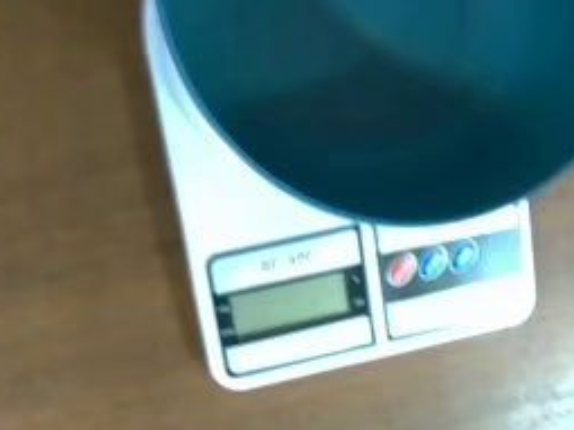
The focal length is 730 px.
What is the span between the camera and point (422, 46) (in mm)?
303

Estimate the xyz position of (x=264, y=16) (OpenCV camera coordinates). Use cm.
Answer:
(-0.9, -7.7, 28.8)

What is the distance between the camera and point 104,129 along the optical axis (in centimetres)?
31.4

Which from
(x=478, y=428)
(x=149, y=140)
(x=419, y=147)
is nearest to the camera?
(x=419, y=147)

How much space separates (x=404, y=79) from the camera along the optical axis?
0.302 m

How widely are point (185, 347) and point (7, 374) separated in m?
0.079

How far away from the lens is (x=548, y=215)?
36.3 centimetres

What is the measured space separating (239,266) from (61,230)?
3.11 inches

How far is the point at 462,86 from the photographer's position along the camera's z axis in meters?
0.303

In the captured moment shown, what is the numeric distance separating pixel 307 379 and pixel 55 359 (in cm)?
11.5

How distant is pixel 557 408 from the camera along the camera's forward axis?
368mm

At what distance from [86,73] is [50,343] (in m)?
0.119

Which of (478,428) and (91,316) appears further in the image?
(478,428)

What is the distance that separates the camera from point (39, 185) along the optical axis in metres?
0.308

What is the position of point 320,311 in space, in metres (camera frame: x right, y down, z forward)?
(0.014, 0.042, 0.320)

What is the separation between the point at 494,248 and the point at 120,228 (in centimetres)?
16.7

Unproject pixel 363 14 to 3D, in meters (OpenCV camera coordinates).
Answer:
(0.030, -0.080, 0.299)

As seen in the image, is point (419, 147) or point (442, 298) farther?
point (442, 298)

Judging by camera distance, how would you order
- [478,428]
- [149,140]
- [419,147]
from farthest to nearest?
[478,428] → [149,140] → [419,147]

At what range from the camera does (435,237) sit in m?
0.328

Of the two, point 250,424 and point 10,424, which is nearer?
point 10,424

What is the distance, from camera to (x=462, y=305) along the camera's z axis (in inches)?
13.26

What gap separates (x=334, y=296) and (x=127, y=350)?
9.4 cm
